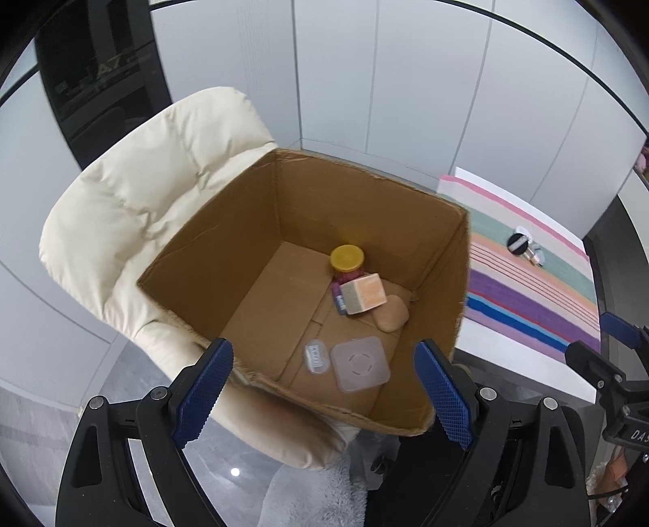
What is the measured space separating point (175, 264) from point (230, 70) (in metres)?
0.93

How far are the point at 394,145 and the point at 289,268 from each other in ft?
3.43

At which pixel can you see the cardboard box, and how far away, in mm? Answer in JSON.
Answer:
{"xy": [365, 190], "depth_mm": 333}

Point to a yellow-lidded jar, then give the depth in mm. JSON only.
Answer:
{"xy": [347, 258], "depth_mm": 416}

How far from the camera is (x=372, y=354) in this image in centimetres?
36.6

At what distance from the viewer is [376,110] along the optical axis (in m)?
1.03

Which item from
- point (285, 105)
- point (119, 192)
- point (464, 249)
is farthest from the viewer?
point (285, 105)

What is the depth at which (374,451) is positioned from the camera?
0.63 m

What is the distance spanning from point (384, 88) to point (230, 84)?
69.4 cm

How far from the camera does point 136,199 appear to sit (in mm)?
323

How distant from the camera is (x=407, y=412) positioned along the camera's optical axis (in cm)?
20.8

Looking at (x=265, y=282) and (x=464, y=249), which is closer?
(x=464, y=249)

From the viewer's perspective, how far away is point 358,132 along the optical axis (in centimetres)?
118.7

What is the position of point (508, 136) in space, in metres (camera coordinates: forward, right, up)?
(0.759, 0.835, 0.623)

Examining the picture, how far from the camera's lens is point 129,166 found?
0.30 m

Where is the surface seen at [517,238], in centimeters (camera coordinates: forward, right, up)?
(44.2, 45.0, 8.4)

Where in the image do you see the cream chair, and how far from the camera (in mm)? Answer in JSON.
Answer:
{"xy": [134, 211], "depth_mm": 326}

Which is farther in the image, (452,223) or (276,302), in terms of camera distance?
(276,302)

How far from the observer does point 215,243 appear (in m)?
0.31

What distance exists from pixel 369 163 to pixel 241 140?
3.448 ft
